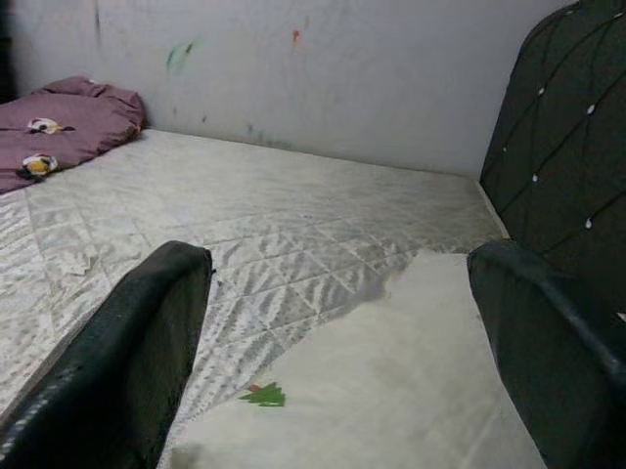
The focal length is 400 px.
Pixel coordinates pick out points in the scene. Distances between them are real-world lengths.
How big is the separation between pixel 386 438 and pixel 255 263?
503mm

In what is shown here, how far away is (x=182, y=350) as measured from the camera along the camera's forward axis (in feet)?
0.269

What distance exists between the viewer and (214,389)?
0.523 m

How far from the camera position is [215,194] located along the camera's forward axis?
40.68 inches

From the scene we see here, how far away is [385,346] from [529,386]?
0.349 m

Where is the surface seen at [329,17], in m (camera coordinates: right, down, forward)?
(0.044, -0.665, 1.230)

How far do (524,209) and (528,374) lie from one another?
959 millimetres

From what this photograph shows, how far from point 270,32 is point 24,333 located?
1098 millimetres

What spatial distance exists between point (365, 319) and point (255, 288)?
292mm

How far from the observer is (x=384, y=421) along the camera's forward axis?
33.3 centimetres

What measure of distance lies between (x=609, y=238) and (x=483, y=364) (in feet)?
1.271

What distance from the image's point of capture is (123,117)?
134.4 cm

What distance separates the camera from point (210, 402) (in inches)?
19.92

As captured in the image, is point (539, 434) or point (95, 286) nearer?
point (539, 434)

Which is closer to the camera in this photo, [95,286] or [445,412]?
[445,412]

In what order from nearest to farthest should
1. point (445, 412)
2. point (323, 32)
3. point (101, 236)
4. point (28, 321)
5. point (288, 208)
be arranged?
point (445, 412) < point (28, 321) < point (101, 236) < point (288, 208) < point (323, 32)

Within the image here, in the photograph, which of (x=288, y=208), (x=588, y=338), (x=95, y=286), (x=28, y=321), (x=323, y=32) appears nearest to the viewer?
(x=588, y=338)

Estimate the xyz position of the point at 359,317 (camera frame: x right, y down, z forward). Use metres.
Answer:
(0.054, 0.105, 0.483)

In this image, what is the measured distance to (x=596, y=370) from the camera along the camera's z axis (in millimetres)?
60

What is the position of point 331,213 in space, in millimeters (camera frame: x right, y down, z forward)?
(41, -44, 1008)

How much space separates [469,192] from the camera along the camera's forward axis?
1.215 meters

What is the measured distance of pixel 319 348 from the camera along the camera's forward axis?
0.442 metres

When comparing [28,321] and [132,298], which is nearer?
[132,298]
